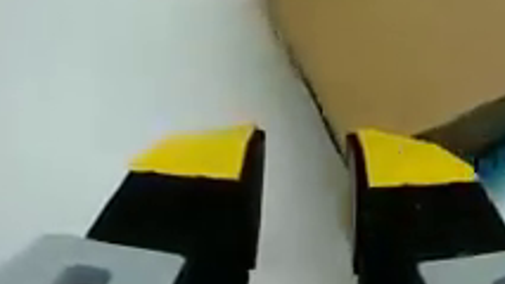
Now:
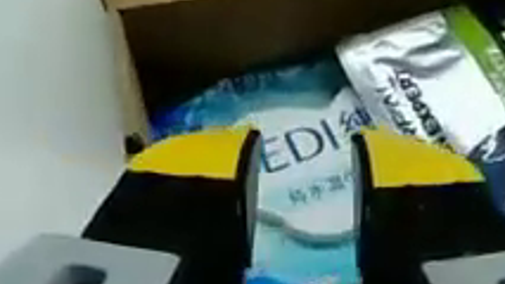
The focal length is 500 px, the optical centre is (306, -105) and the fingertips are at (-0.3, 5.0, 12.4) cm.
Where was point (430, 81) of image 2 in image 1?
out of view
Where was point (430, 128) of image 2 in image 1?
out of view
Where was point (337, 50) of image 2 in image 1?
out of view
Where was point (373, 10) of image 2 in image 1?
out of view
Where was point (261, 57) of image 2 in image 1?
[500, 127]
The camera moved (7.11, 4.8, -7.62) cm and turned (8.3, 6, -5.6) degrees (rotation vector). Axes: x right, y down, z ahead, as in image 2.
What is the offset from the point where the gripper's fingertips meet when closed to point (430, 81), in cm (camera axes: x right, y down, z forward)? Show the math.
Match in image 1: out of view, so can't triangulate
Depth by eye ≈ 22.9 cm
Right of the camera ≈ 6.1 cm
Down from the camera ≈ 9.2 cm
Offset = (right, down, depth) - fingertips = (6.1, 9.2, 22.9) - (-0.3, 5.0, 12.4) = (6.4, 4.2, 10.5) cm
Is that point where the fingertips would close? no
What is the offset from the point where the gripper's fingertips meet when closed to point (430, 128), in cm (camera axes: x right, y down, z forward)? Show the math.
Match in image 1: out of view, so can't triangulate
Depth by eye ≈ 20.9 cm
Right of the camera ≈ 5.8 cm
Down from the camera ≈ 10.8 cm
Offset = (right, down, depth) - fingertips = (5.8, 10.8, 20.9) - (-0.3, 5.0, 12.4) = (6.1, 5.8, 8.5) cm
Is that point where the fingertips would close? no
